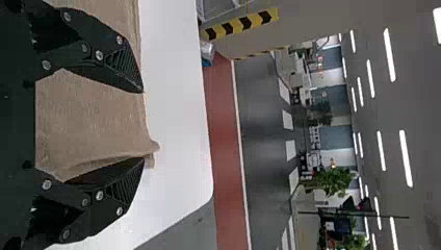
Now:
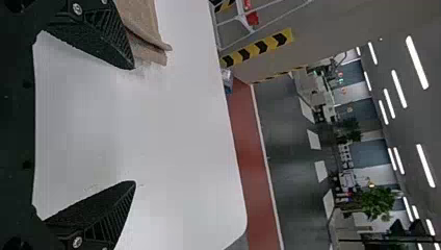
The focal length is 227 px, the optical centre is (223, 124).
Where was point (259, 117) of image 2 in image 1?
[237, 94]
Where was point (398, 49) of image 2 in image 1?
[376, 40]
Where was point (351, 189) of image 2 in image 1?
[315, 168]
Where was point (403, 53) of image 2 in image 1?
[379, 44]
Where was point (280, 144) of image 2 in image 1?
[255, 122]
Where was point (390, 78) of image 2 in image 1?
[365, 67]
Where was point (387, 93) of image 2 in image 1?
[360, 81]
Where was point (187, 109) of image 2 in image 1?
[164, 86]
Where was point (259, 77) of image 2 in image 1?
[241, 54]
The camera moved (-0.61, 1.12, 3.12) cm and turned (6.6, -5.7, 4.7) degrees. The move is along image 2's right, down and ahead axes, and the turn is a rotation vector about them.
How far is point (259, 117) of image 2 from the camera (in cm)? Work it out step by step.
Same point in image 1: (237, 94)
Lens distortion: small
With the camera's turn undone = (237, 94) rotated by (-6.6, 5.7, -4.7) degrees = (258, 118)
Disparity in x = 258 - 259 = -1 px, too small to triangulate
Depth ≈ 322.7 cm
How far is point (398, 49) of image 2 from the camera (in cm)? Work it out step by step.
Same point in image 1: (376, 40)
Lens distortion: small
With the camera's turn undone = (376, 40) rotated by (-6.6, 5.7, -4.7) degrees = (397, 50)
Disparity in x = 397 - 398 = -1 px, too small to triangulate
Depth ≈ 599.7 cm
